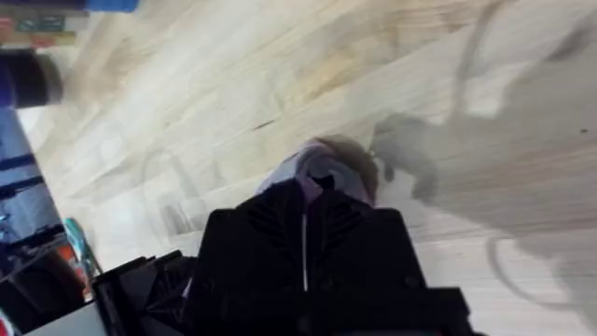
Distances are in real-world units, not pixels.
The spot at pixel (x=543, y=249) and the spot at pixel (x=442, y=283) sit about 0.076m from each other.
Between the spot at pixel (x=543, y=249) and the spot at pixel (x=129, y=168), the one closer to the camera is the spot at pixel (x=543, y=249).
The depth gap between the spot at pixel (x=199, y=49) and the farther spot at pixel (x=104, y=140) is 0.207m.
Between the spot at pixel (x=179, y=270) and the spot at pixel (x=442, y=283), the lens is nearest to the spot at pixel (x=442, y=283).
Seen from the camera, the spot at pixel (x=104, y=37) lies at a depth of 0.483m.
